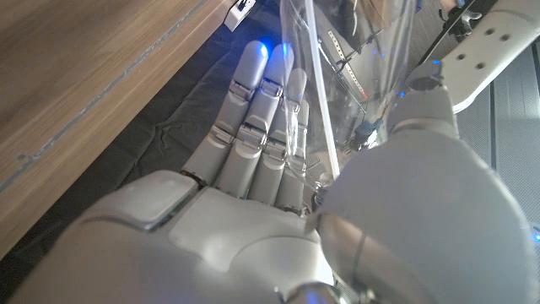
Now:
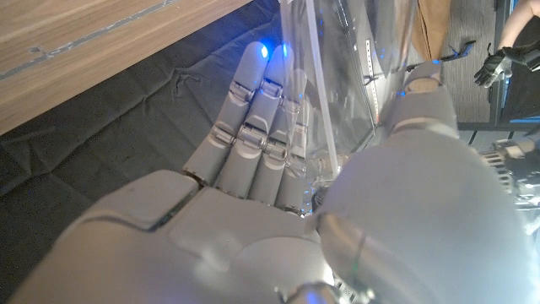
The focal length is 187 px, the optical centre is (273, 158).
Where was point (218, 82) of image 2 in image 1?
[199, 121]
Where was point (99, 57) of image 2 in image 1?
[82, 141]
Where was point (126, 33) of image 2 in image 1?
[100, 111]
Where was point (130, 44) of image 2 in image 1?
[107, 119]
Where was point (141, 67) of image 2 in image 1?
[124, 135]
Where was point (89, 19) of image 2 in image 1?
[62, 112]
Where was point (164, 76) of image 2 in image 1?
[147, 135]
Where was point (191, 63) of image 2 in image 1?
[169, 114]
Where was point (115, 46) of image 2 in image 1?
[93, 126]
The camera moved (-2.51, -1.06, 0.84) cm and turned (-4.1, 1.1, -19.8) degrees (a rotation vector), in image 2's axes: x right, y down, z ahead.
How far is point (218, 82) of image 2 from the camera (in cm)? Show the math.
Match in image 1: (199, 121)
Lens distortion: small, but non-square pixels can throw off triangulation
Depth ≈ 66.1 cm
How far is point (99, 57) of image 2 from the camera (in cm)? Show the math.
Match in image 1: (82, 141)
Lens distortion: small, but non-square pixels can throw off triangulation
Depth ≈ 36.2 cm
